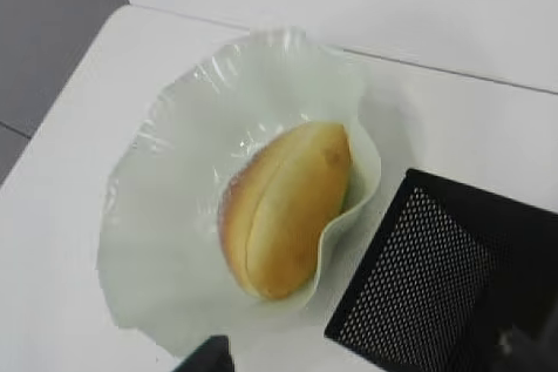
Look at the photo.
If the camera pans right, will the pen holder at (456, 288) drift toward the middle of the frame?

yes

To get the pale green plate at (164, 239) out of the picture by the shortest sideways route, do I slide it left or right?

left

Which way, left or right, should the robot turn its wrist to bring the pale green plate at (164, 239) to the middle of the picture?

left

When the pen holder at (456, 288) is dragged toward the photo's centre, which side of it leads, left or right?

left

